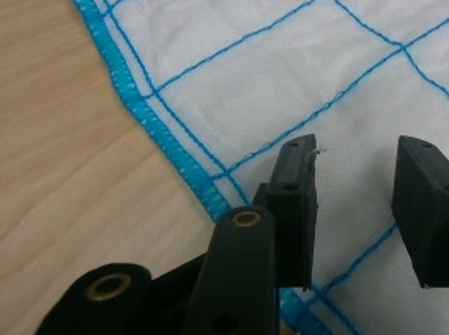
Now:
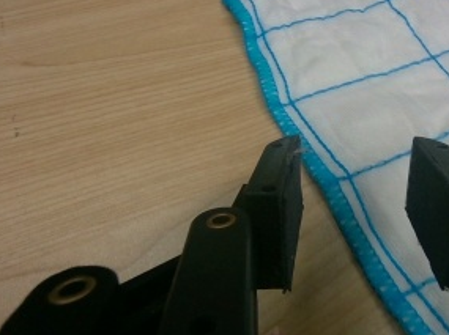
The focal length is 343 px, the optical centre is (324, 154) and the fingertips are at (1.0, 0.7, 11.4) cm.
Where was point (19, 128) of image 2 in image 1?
out of view
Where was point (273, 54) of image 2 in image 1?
[124, 34]
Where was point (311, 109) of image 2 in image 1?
[178, 95]
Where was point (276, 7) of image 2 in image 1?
out of view
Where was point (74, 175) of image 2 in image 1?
out of view
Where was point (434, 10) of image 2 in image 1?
out of view
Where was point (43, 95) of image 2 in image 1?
out of view
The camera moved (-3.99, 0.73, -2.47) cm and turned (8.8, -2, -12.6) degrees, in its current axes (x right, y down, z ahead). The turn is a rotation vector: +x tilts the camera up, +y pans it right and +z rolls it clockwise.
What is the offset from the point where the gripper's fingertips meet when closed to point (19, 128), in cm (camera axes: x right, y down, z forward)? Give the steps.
Same point in image 1: out of view, so can't triangulate
Depth ~ 13.6 cm
Right of the camera = (x - centre x) * depth / focal length = (19 - 324) * 13.6 / 343 = -12.1 cm
Down from the camera = (y - centre y) * depth / focal length = (128 - 154) * 13.6 / 343 = -1.0 cm
Offset = (right, down, depth) - fingertips = (-12.1, -1.0, 13.6) - (1.0, 0.7, 11.4) = (-13.1, -1.7, 2.2) cm
Between the fingers? no
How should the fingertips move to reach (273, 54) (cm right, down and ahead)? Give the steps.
Same point in image 1: (124, 34)
Lens distortion: small
Without the rotation = (124, 34) rotated by (-8.8, 2, 12.6) degrees = (172, 56)
Disparity in x = 172 - 273 = -101 px
Pixels from centre = 172 - 324 = -152 px
Depth = (focal length * move right - pixels from centre * move ahead) / disparity = (343 * (-3.99) - (-152) * (-2.47)) / (-101) = (-1368.57 - 375.44) / (-101) = -1744.01 / (-101) = 17.3 cm
Right of the camera = (x - centre x) * depth / focal length = (273 - 324) * 17.3 / 343 = -2.6 cm
Down from the camera = (y - centre y) * depth / focal length = (54 - 154) * 17.3 / 343 = -5.0 cm
Offset = (right, down, depth) - fingertips = (-2.6, -5.0, 17.3) - (1.0, 0.7, 11.4) = (-3.6, -5.7, 5.9) cm
Between the fingers? no
